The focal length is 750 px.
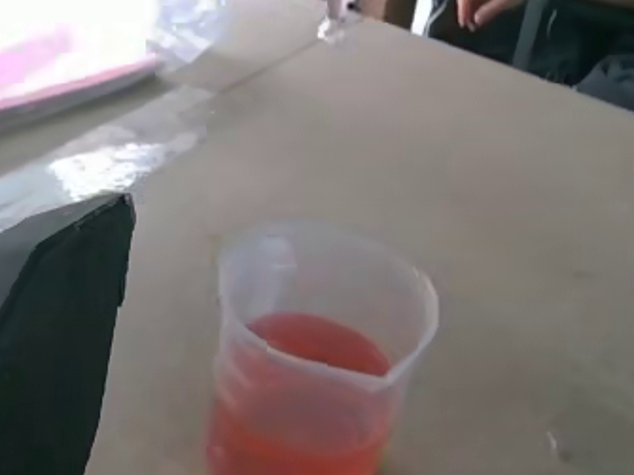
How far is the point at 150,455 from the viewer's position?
0.29m

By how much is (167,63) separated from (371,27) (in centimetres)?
25.8

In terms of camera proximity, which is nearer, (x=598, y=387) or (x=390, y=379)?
(x=390, y=379)

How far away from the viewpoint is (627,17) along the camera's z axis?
2.974ft

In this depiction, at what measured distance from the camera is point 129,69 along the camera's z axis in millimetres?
526

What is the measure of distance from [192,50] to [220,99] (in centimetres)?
5.9

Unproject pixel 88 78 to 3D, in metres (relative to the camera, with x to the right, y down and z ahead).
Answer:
(-0.155, -0.108, 0.502)

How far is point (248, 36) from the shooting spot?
637mm

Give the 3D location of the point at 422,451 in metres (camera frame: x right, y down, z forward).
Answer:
(0.044, 0.088, 0.318)

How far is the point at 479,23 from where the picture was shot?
33.66 inches

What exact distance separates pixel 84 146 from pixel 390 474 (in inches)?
10.90

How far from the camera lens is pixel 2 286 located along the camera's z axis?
0.229 feet

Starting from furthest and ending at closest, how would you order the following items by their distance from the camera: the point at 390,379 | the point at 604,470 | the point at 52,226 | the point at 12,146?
1. the point at 12,146
2. the point at 604,470
3. the point at 390,379
4. the point at 52,226

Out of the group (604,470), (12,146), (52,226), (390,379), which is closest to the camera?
(52,226)

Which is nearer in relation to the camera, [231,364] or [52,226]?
[52,226]

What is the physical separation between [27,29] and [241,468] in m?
0.41

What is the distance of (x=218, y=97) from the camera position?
0.54 meters

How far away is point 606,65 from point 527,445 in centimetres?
67.8

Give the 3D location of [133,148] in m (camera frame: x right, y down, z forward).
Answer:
(-0.115, -0.056, 0.469)

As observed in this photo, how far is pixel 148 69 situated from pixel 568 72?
23.41 inches

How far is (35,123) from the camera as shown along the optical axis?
0.47m

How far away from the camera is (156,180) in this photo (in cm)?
44.6
